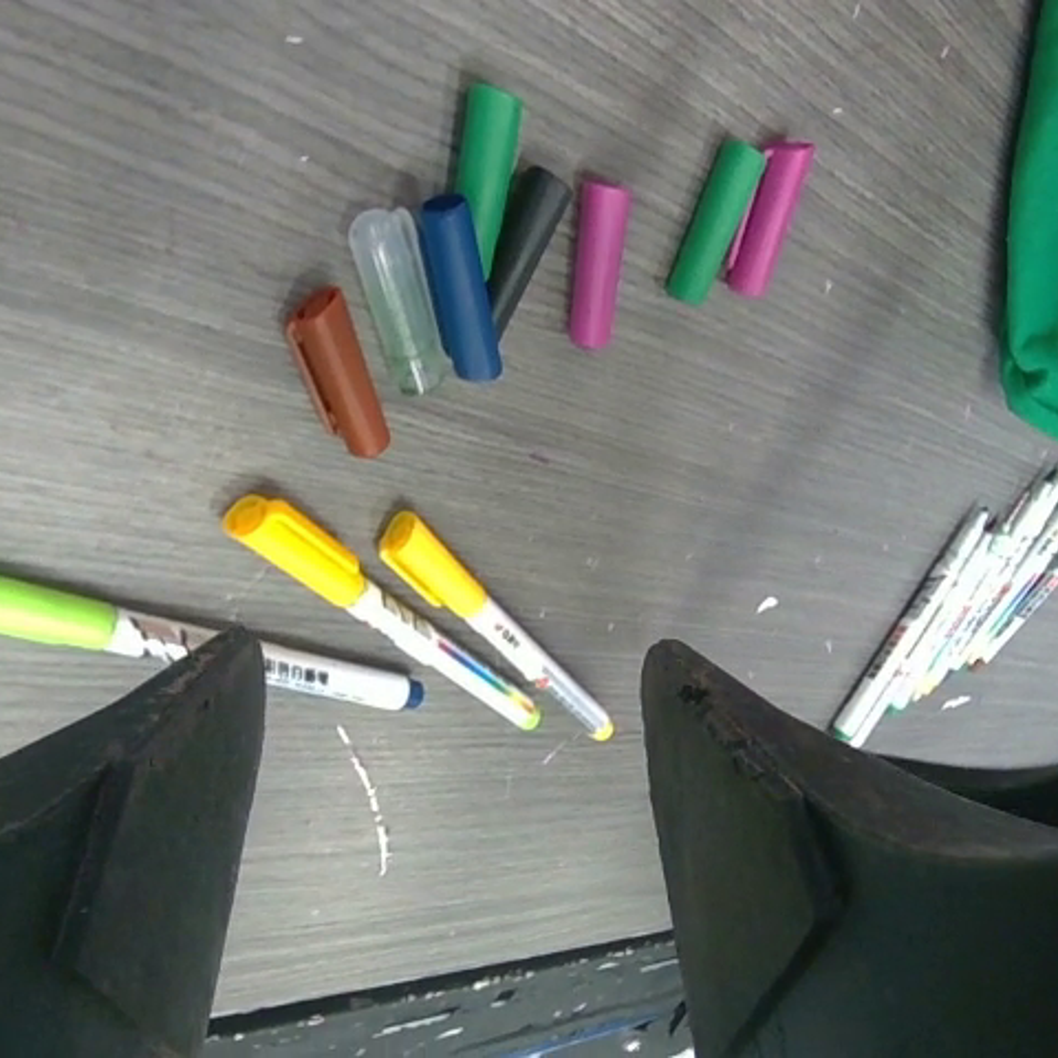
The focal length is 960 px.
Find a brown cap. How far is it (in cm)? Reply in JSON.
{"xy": [318, 329], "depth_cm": 20.3}
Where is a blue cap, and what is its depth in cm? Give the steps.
Pixel: (448, 241)
Edge pixels: (439, 197), (477, 381)
Size in the image = √((477 − 439)² + (381 − 197)²) = 188 px
True size ≈ 4.2 cm
Depth = focal length × true size / size in the image = 960 × 4.2 / 188 = 21.4 cm
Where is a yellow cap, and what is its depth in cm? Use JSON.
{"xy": [267, 523], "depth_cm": 22.1}
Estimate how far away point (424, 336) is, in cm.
21.9
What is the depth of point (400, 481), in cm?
25.0
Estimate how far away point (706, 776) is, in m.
0.106
